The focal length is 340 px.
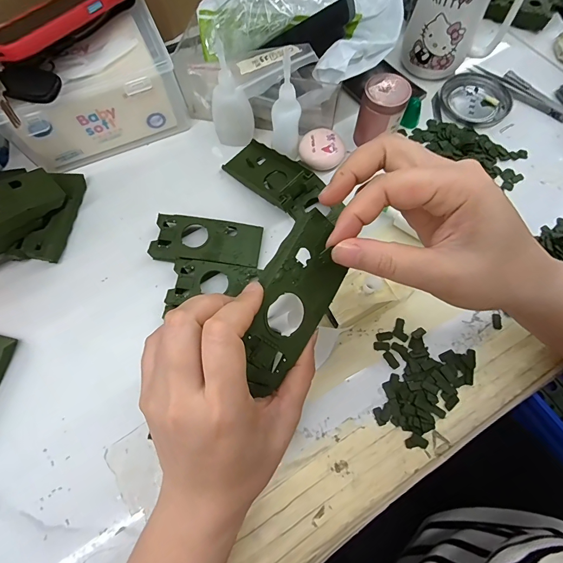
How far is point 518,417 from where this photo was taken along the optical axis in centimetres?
87.9

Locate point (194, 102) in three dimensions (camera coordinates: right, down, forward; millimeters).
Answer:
(-105, -216, 403)

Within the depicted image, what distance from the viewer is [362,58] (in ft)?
1.080

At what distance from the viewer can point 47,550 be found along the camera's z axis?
25.3cm

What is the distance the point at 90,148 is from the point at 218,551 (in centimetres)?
39.3

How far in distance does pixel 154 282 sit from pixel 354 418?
224 mm

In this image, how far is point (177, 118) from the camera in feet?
1.280

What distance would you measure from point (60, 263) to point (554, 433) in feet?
3.618

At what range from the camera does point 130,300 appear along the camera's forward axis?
1.070 ft

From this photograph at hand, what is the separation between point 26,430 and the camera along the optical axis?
0.941 ft

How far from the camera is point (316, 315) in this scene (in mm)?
214

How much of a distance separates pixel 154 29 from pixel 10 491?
44.0 centimetres

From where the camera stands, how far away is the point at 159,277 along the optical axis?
1.090 feet

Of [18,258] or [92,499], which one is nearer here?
[92,499]

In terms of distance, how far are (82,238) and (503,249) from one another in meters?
0.367

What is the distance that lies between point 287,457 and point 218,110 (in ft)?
1.103

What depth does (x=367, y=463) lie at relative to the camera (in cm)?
27.0

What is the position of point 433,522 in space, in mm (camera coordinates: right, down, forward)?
(174, 277, 389)

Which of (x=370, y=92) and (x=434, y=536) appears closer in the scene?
(x=370, y=92)

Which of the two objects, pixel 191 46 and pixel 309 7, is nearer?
pixel 309 7

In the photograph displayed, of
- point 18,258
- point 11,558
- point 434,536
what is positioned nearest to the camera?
point 11,558

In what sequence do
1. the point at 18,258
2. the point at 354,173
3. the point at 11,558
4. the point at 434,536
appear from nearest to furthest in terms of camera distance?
the point at 354,173
the point at 11,558
the point at 18,258
the point at 434,536

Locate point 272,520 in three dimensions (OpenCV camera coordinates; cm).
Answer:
(-0.7, 18.0, 25.5)
